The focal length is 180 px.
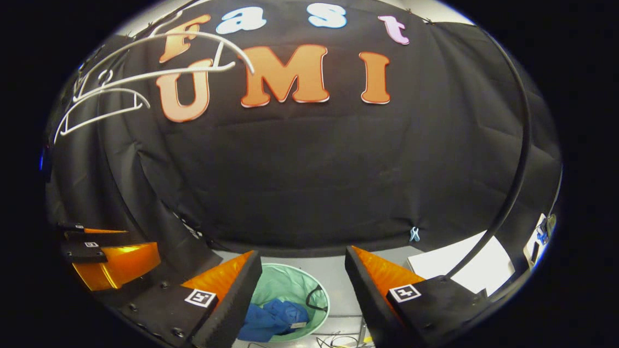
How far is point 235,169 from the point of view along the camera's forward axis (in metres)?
0.756

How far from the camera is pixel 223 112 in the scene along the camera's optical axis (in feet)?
2.062

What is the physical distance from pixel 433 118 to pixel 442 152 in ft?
0.850

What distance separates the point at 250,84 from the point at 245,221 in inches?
30.82

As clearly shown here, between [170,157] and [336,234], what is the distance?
1079 mm

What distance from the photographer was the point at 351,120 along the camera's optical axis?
2.404 ft

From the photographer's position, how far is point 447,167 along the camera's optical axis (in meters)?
0.916

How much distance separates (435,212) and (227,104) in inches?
60.48

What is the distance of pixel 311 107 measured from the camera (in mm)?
686

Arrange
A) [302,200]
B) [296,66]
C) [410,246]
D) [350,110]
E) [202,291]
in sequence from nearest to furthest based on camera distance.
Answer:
[202,291] < [296,66] < [350,110] < [302,200] < [410,246]

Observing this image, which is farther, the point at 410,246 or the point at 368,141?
the point at 410,246

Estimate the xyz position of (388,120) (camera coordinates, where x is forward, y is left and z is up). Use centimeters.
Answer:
(74.5, -38.2, 29.1)

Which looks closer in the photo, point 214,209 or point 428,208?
point 214,209

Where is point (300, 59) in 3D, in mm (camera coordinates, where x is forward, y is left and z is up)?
(583, 29, 539)

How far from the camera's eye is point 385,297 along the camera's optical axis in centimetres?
6.3

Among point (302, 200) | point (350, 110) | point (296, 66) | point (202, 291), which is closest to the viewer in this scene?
point (202, 291)

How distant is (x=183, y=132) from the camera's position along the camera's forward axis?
0.626m

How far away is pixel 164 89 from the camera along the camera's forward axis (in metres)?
0.495

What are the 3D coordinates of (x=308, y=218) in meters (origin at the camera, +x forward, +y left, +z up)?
(0.952, 0.001, -0.284)

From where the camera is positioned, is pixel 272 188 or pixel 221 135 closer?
pixel 221 135

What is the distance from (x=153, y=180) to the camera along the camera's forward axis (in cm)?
68.0

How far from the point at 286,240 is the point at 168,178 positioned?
32.04 inches

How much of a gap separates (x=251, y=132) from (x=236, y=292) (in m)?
0.709
